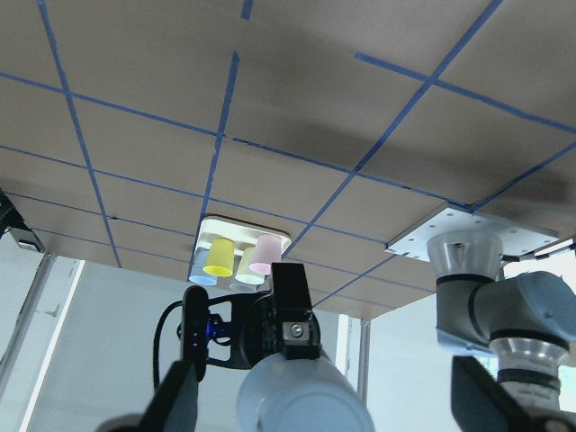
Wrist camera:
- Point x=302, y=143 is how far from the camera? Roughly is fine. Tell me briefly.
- Point x=302, y=143 appears at a camera distance of 27 inches.
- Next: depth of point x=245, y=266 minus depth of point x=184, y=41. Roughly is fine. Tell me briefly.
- Measured from the camera, point x=245, y=266 sits behind point x=184, y=41 by 22 inches.
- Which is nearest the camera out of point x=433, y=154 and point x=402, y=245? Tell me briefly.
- Between point x=433, y=154 and point x=402, y=245, the one more in the foreground is point x=433, y=154.
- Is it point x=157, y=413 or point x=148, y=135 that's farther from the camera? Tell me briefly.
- Checking point x=157, y=413 against point x=148, y=135, the farther from the camera turns out to be point x=148, y=135.
